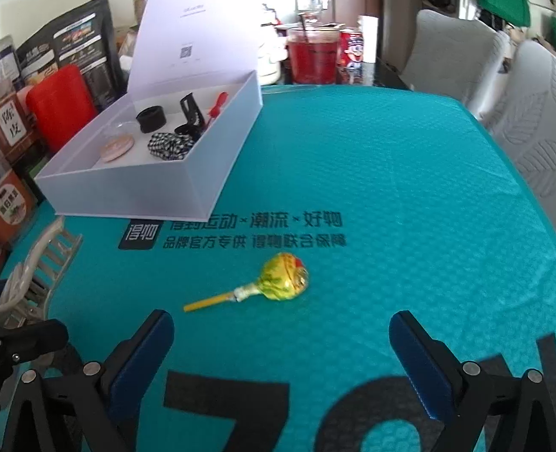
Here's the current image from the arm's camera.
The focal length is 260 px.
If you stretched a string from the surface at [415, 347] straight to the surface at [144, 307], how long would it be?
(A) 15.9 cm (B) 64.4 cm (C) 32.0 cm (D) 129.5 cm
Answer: (A) 15.9 cm
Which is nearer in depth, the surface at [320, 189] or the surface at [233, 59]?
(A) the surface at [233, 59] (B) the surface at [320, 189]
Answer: (B) the surface at [320, 189]
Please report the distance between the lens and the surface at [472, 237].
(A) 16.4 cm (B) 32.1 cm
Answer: (A) 16.4 cm
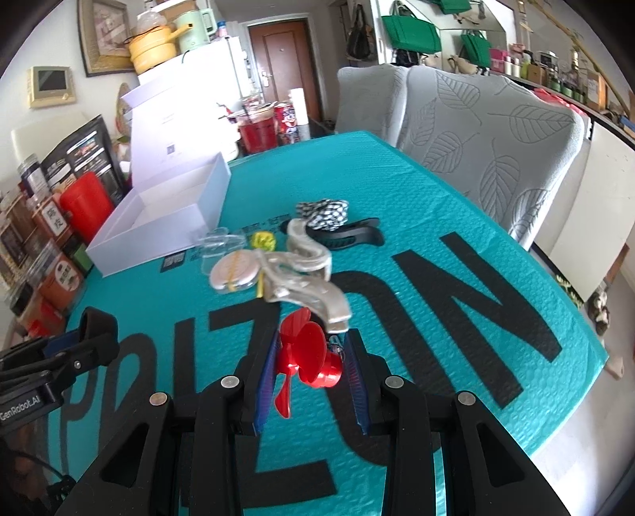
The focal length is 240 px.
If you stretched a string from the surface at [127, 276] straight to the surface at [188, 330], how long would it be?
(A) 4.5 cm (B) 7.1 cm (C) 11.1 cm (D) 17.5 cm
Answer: (D) 17.5 cm
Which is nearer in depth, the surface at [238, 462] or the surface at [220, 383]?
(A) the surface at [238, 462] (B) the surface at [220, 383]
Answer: (B) the surface at [220, 383]
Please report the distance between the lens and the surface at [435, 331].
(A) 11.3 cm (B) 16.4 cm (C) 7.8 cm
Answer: (B) 16.4 cm
